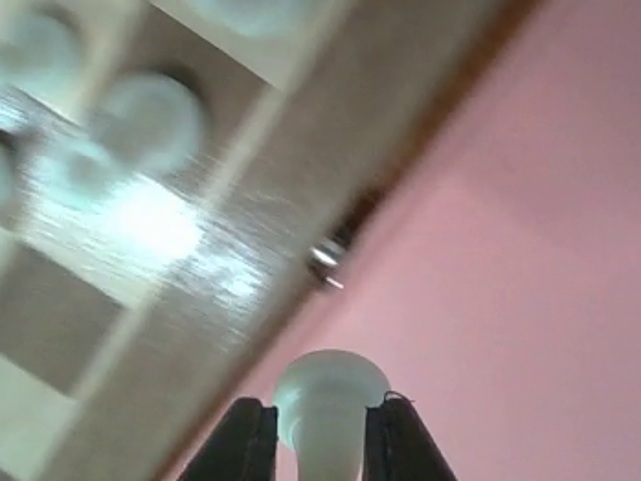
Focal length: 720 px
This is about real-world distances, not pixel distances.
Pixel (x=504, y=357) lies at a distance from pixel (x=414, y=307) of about 1.0 inches.
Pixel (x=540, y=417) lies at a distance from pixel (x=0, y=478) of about 5.4 inches.
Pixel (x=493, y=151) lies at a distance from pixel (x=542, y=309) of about 1.6 inches.
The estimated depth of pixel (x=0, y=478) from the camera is 7.4 inches.
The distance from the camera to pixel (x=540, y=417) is 7.3 inches.
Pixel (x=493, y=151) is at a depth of 6.3 inches.
